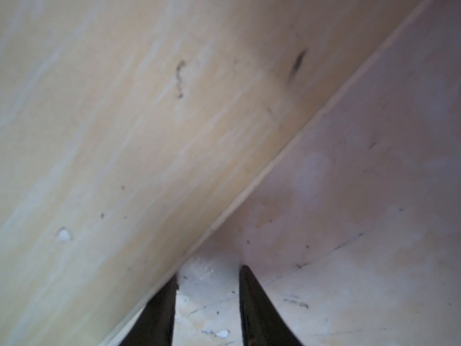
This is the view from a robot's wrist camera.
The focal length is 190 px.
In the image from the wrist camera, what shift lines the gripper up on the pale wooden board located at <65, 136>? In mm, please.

left 46 mm, up 69 mm

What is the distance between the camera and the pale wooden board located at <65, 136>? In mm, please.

63 mm

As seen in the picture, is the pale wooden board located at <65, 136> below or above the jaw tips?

above

